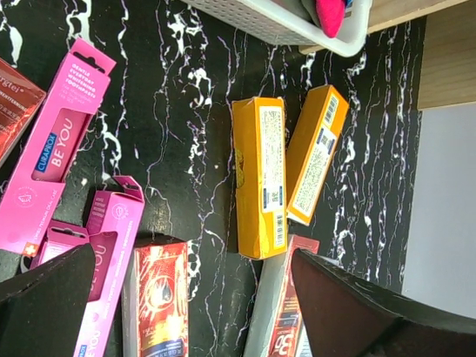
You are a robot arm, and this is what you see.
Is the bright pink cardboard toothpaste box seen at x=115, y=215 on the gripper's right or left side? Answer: Left.
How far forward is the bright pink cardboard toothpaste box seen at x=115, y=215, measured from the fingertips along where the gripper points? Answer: 103 millimetres.
